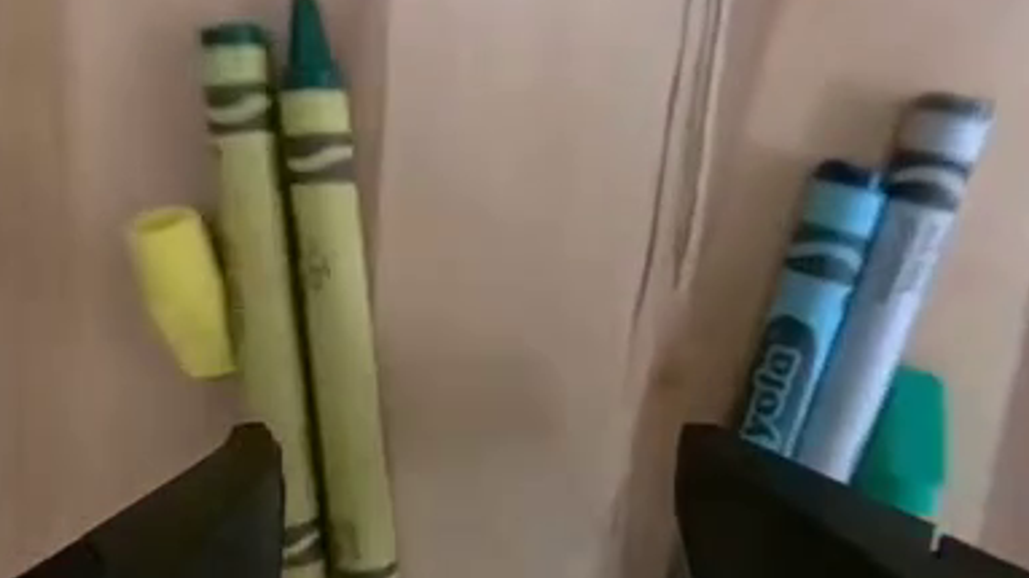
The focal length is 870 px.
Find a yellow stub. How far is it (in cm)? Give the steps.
Pixel: (184, 289)
Edges: (162, 207), (205, 377)
Apparent span = sqrt((205 - 162)^2 + (377 - 207)^2) = 175 px
True span: about 2.4 cm
Depth = focal length * true span / apparent span = 870 * 2.4 / 175 = 11.9 cm
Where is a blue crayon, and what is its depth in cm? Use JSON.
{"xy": [844, 200], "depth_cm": 10.7}
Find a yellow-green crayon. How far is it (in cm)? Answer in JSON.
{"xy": [315, 98], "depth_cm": 11.0}
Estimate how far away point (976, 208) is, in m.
0.110
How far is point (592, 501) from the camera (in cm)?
12.2
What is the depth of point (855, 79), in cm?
10.8
